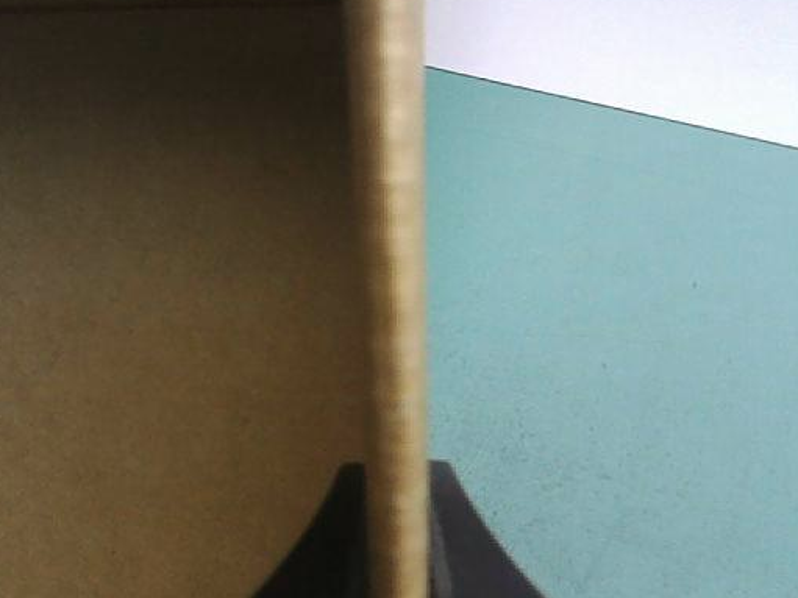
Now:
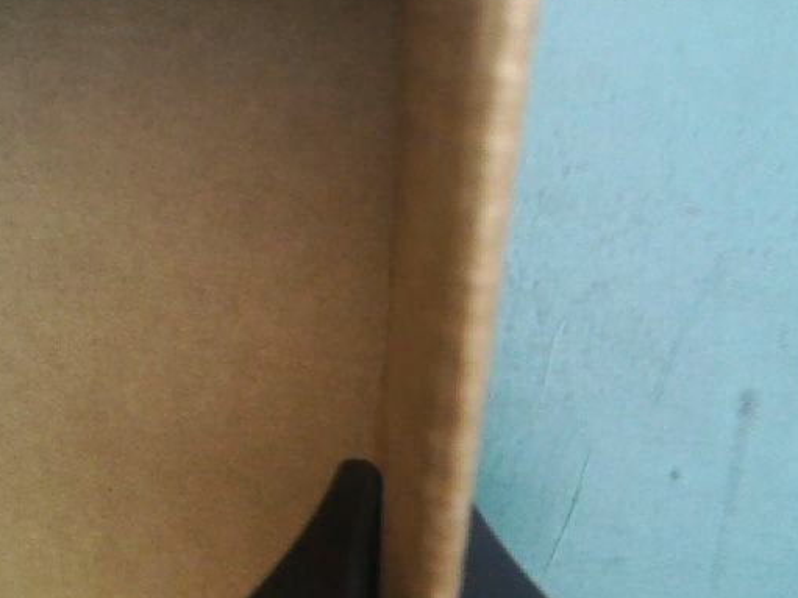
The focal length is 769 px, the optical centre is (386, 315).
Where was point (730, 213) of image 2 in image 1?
[631, 483]
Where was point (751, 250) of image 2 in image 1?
[645, 511]
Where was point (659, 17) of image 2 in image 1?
[591, 349]
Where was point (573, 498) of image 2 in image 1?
out of view
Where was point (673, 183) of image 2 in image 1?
[594, 457]
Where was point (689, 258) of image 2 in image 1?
[602, 510]
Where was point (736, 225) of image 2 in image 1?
[635, 492]
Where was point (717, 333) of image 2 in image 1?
[619, 567]
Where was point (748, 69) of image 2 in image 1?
[648, 390]
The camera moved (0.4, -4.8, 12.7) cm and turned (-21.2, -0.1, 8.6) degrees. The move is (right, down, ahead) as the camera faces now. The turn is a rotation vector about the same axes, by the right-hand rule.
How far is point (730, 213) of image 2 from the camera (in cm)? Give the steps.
Match in image 1: (631, 483)
Lens distortion: small
Without the rotation = (631, 483) rotated by (21.2, 0.1, -8.6) degrees = (633, 157)
Disparity in x = 633 - 730 = -97 px
Pixels from centre = 633 - 386 = 247 px
Depth = (focal length * move right - pixels from centre * move ahead) / disparity = (769 * 0.4 - 247 * 12.7) / (-97) = (307.6 - 3136.9) / (-97) = -2829.3 / (-97) = 29.2 cm
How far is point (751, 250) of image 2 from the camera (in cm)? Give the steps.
Match in image 1: (645, 511)
Lens distortion: small
Without the rotation = (645, 511) rotated by (21.2, 0.1, -8.6) degrees = (647, 183)
Disparity in x = 647 - 751 = -104 px
Pixels from centre = 647 - 386 = 261 px
Depth = (focal length * move right - pixels from centre * move ahead) / disparity = (769 * 0.4 - 261 * 12.7) / (-104) = (307.6 - 3314.7) / (-104) = -3007.1 / (-104) = 28.9 cm
